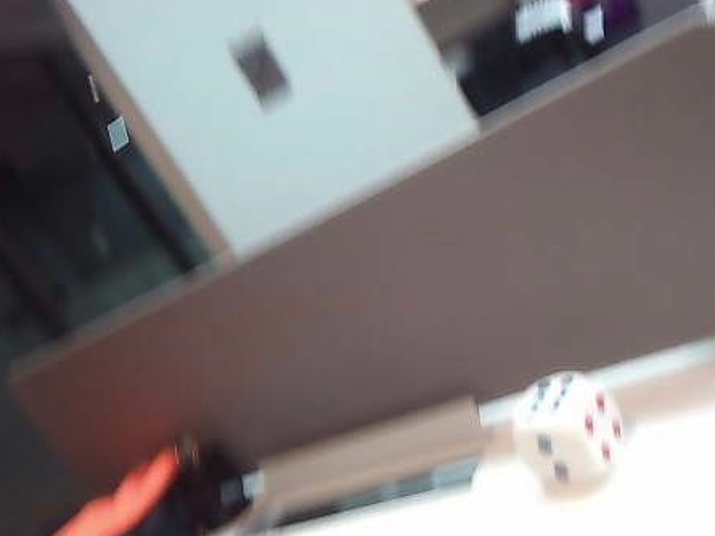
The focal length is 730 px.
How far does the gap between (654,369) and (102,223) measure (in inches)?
131.29

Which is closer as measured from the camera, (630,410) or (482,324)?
(630,410)

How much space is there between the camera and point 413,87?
8.231ft

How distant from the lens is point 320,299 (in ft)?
3.033

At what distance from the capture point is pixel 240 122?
2464 mm

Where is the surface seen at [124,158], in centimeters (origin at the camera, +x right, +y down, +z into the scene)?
(-113.0, -53.5, 365.6)

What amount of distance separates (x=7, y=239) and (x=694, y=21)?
3.645 meters

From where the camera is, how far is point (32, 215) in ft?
12.131

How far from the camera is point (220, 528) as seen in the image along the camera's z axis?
107.1 cm

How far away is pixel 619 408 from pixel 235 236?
189.5 centimetres

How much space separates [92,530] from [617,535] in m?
0.749

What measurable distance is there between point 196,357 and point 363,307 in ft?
0.950

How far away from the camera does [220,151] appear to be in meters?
2.475

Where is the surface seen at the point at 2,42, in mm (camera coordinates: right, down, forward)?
(-1668, -1063, 3590)

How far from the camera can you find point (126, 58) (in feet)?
7.913

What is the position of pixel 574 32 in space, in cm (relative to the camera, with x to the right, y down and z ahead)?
(107.3, -116.4, 358.9)

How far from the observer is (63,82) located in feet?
11.944

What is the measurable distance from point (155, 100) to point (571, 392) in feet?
6.735

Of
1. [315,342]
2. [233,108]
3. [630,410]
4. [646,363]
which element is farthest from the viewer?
[233,108]

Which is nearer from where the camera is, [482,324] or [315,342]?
[482,324]

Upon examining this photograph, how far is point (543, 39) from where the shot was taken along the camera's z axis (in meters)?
3.657

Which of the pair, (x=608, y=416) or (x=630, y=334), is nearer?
(x=608, y=416)

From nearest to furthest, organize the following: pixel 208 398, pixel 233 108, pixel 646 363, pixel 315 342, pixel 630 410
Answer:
1. pixel 630 410
2. pixel 646 363
3. pixel 315 342
4. pixel 208 398
5. pixel 233 108
